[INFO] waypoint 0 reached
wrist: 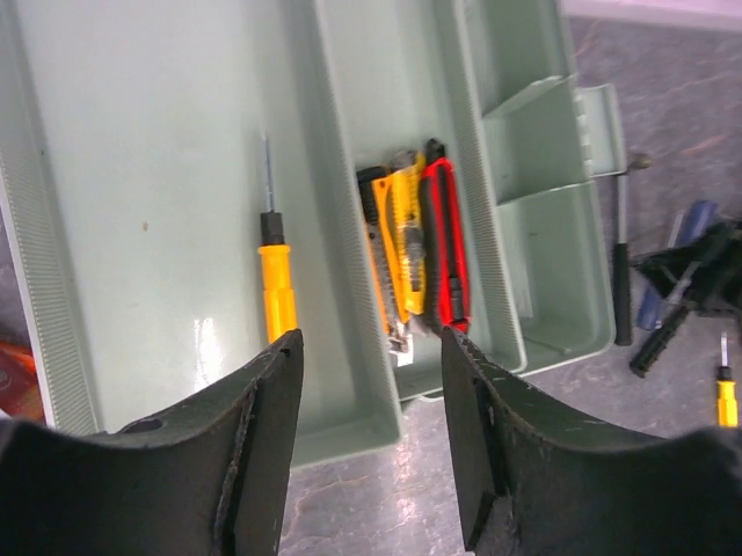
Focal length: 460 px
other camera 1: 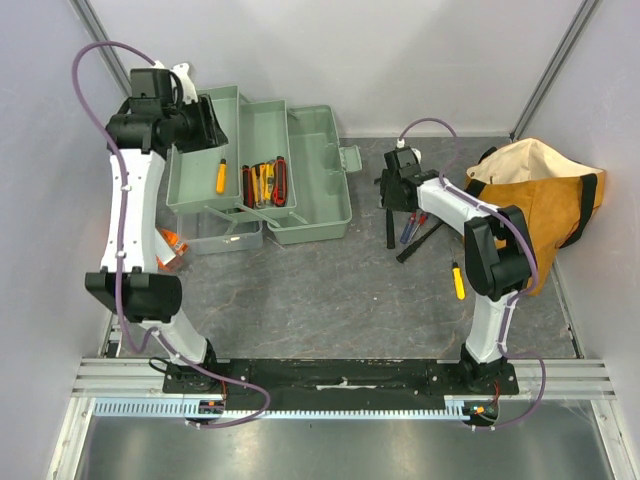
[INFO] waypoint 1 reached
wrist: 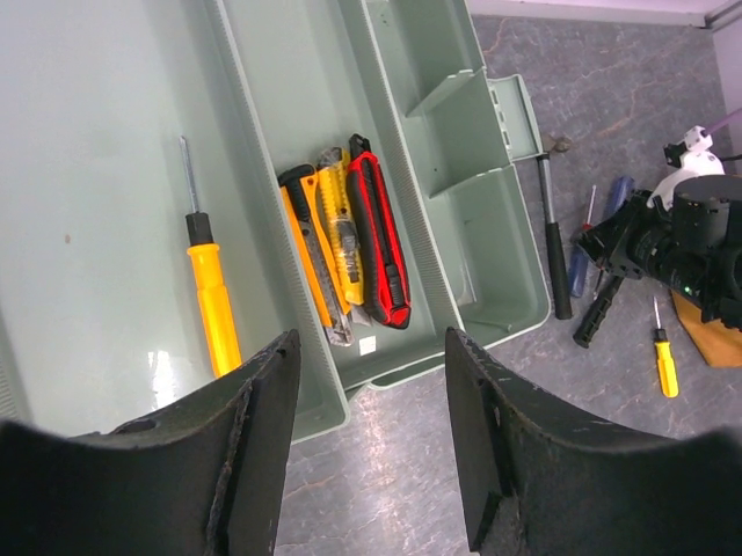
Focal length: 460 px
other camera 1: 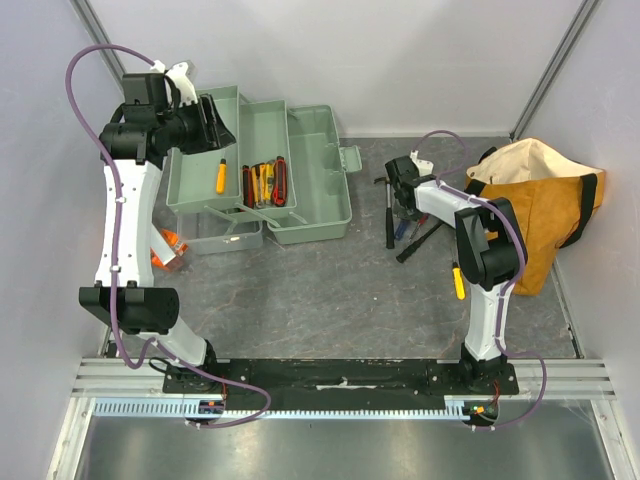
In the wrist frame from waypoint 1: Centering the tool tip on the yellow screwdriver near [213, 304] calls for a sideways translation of 92 mm to the left.
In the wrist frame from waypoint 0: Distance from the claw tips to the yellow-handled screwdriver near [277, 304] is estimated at 121 mm.
